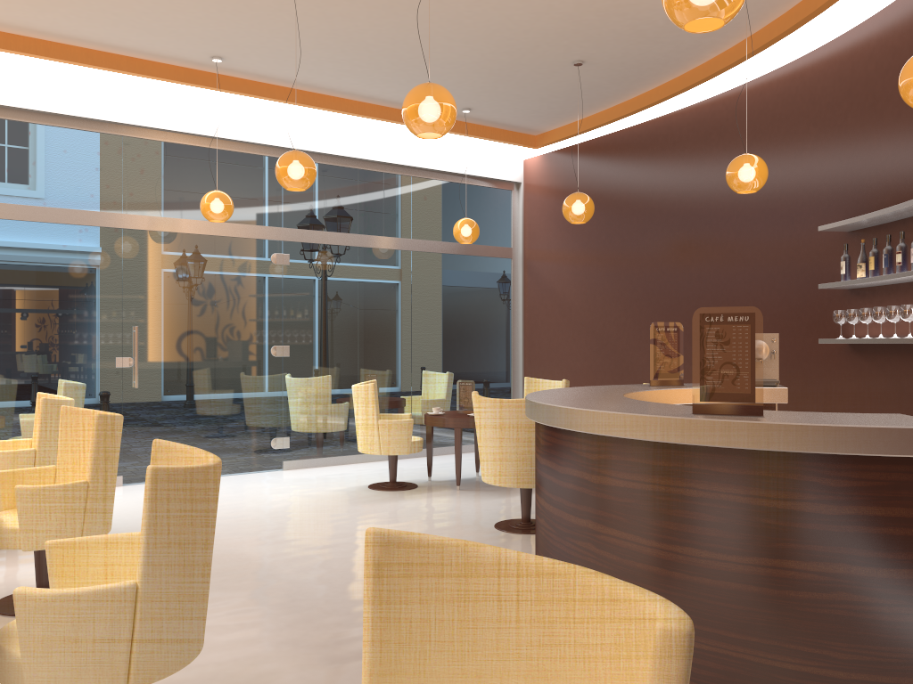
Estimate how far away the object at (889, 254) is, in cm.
546.3
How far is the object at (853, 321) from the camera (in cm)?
587.2
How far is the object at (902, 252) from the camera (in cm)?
530.2
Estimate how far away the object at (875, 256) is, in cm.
563.0
